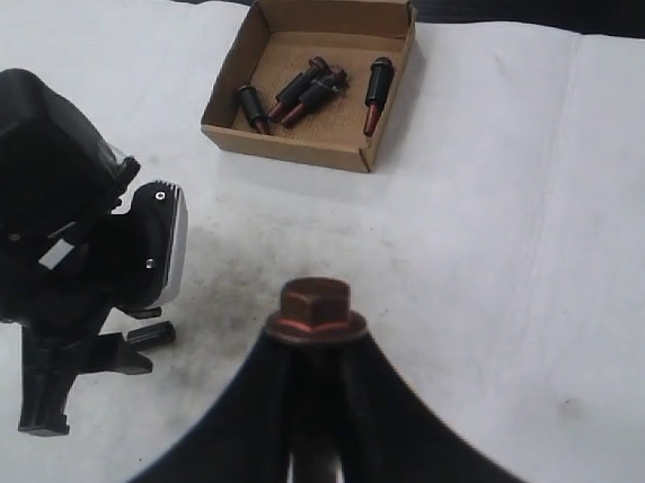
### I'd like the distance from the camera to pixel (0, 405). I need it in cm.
47.2

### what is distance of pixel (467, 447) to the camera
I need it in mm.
76

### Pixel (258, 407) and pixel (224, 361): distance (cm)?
36.4

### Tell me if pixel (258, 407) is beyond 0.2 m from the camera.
Nope

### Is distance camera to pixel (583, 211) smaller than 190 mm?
Nope

